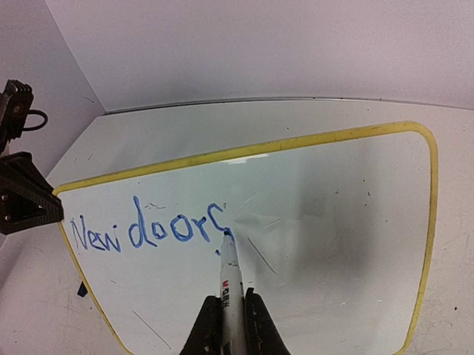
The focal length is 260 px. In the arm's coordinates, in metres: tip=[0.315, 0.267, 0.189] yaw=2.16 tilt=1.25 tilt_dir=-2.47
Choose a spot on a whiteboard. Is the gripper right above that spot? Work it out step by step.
Whiteboard: at (328, 214)
Where the gripper would land: (280, 350)
Error right in the picture ~ 0.050 m
Error up in the picture ~ 0.057 m
Picture right, in the arm's axes = (cos(yaw), sin(yaw)) = (cos(2.16), sin(2.16)) = (-0.556, 0.831)
Picture up, in the arm's axes = (-sin(yaw), cos(yaw)) = (-0.831, -0.556)
Move = error right * picture right + error up * picture up = 0.050 * (-0.556, 0.831) + 0.057 * (-0.831, -0.556) = (-0.075, 0.010) m
New position = tip + move = (0.315, 0.267) + (-0.075, 0.010) = (0.240, 0.277) m
Length of the move = sqrt((-0.075)**2 + 0.010**2) = 0.076 m
Lined up (within 0.02 m)? 0.076 >= 0.02, so no
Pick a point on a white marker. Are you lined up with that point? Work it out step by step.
White marker: at (234, 344)
Where the gripper would land: (280, 350)
Error right in the picture ~ 0.005 m (as if seen from straight overhead; perspective puts the point's pixel left of the landing spot)
Error up in the picture ~ -0.019 m (as if seen from straight overhead; perspective puts the point's pixel above the landing spot)
Picture right, in the arm's axes = (cos(yaw), sin(yaw)) = (cos(2.16), sin(2.16)) = (-0.556, 0.831)
Picture up, in the arm's axes = (-sin(yaw), cos(yaw)) = (-0.831, -0.556)
Move = error right * picture right + error up * picture up = 0.005 * (-0.556, 0.831) + (-0.019) * (-0.831, -0.556) = (0.013, 0.015) m
New position = tip + move = (0.315, 0.267) + (0.013, 0.015) = (0.328, 0.282) m
Length of the move = sqrt(0.013**2 + 0.015**2) = 0.01985 m
Lined up (within 0.02 m)? 0.01985 < 0.02, so yes
